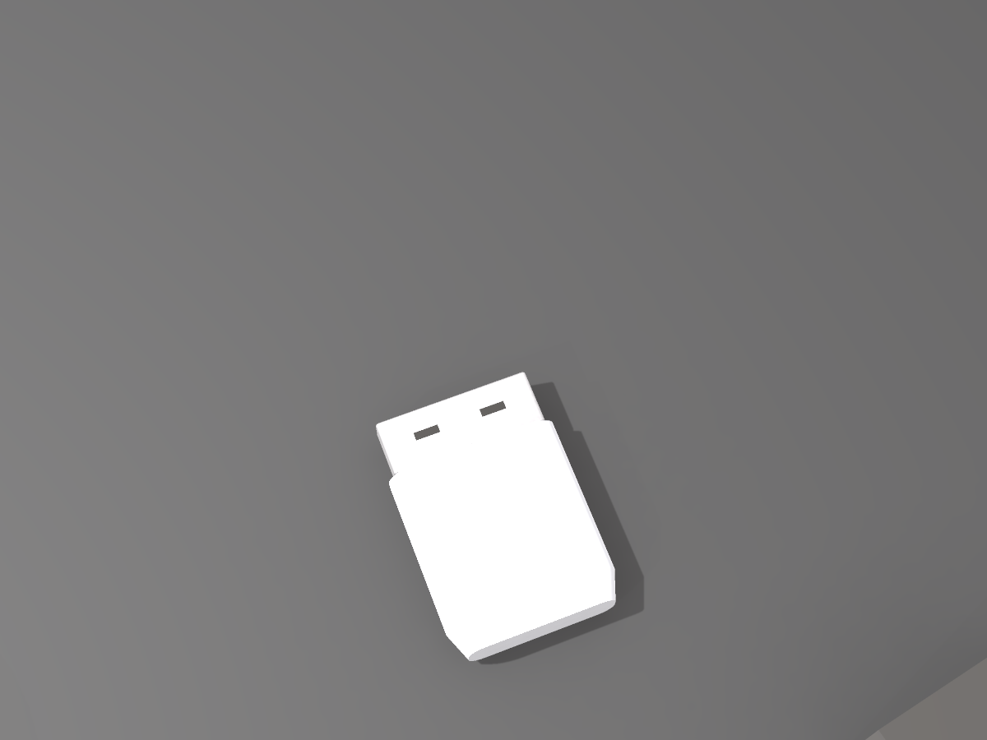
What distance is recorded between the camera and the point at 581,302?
1.152 feet

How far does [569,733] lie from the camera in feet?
1.041

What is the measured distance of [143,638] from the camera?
323 millimetres

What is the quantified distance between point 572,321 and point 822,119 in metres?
0.075

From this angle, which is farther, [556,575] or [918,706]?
[556,575]

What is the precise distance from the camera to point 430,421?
13.04 inches

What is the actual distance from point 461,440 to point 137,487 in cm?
6.6

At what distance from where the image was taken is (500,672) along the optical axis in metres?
0.321

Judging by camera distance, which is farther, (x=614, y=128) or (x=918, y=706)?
(x=614, y=128)

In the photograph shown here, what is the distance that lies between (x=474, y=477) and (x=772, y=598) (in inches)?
2.51

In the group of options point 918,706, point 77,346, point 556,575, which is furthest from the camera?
point 77,346

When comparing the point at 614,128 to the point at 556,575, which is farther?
the point at 614,128

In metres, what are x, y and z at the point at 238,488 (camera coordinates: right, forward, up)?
(-0.052, 0.335, -0.024)

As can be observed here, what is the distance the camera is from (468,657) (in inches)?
12.44

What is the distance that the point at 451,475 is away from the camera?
0.325 meters

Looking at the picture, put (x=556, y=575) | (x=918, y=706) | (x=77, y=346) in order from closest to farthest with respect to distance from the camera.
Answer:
(x=918, y=706), (x=556, y=575), (x=77, y=346)

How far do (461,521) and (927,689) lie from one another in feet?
0.315

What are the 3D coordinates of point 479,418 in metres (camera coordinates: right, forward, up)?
(-0.003, 0.332, -0.010)

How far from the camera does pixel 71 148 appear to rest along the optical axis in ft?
1.193

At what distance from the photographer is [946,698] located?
0.276 meters

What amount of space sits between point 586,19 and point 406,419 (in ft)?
0.355

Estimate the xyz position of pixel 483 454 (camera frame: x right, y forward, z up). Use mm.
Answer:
(-2, 327, -17)
